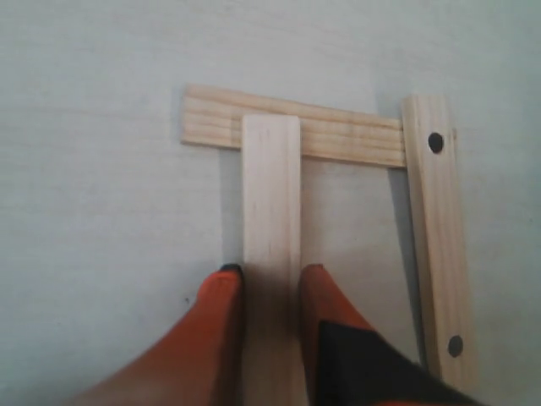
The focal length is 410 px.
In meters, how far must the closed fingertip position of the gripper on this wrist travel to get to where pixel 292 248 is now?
0.014

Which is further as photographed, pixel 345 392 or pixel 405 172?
pixel 405 172

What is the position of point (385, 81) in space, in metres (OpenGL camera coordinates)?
(0.047, 0.042, -0.171)

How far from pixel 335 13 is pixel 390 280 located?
0.106 m

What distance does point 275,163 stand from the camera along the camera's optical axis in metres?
0.123

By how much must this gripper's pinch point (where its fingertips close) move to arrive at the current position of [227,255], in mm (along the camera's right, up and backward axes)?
(-15, 9, -13)

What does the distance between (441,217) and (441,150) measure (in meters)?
0.026

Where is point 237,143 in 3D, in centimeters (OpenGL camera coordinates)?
(-1.0, 1.3, -13.4)

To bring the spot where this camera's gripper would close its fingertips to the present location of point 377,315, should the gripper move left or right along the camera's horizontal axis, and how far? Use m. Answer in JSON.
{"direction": "right", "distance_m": 0.038}

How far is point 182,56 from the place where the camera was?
13.6 cm

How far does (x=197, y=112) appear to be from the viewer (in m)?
0.132

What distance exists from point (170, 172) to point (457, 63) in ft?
0.463

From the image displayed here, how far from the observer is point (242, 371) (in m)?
0.068

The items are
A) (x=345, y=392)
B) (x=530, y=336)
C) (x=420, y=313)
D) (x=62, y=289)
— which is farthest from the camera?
(x=530, y=336)

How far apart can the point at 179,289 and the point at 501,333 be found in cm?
13.9

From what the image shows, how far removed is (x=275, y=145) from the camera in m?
0.123

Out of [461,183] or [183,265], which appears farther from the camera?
[461,183]

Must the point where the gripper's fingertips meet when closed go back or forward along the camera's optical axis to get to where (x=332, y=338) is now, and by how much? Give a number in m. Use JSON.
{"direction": "back", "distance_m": 0.042}

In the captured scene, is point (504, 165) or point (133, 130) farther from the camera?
point (504, 165)

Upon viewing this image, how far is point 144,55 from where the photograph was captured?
0.430 ft

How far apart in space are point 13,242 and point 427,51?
0.171 m

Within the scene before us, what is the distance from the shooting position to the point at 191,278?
0.127 m

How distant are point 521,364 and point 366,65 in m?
0.143

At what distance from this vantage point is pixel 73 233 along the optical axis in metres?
0.116

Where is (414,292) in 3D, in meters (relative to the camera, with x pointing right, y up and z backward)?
(0.056, -0.042, -0.161)

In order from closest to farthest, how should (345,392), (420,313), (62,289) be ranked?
1. (345,392)
2. (62,289)
3. (420,313)

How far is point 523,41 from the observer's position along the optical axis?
213 mm
